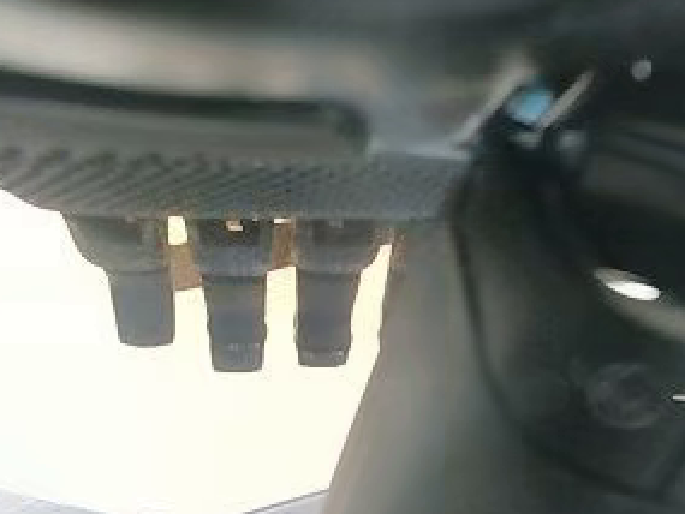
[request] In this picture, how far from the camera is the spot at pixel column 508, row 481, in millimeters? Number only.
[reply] 62
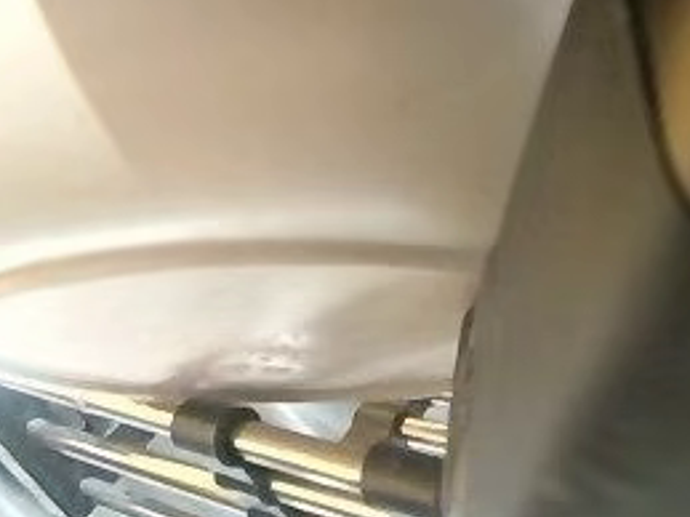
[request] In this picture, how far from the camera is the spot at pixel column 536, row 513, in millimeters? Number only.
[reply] 89
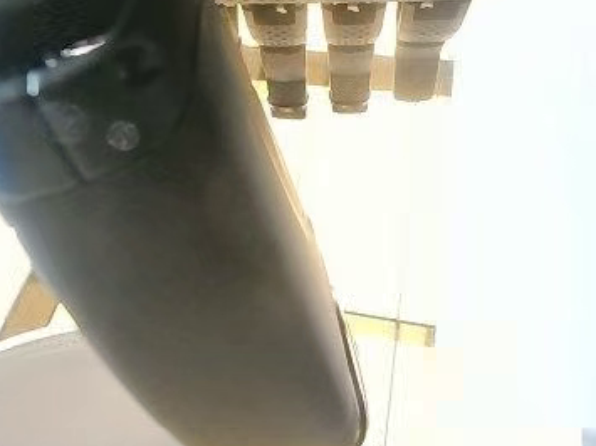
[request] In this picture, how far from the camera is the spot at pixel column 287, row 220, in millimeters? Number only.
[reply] 75
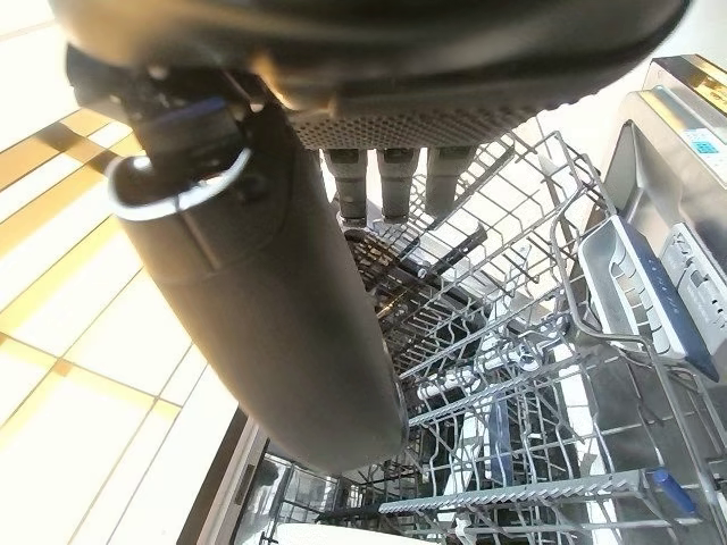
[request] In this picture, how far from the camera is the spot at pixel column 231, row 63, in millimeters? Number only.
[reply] 45
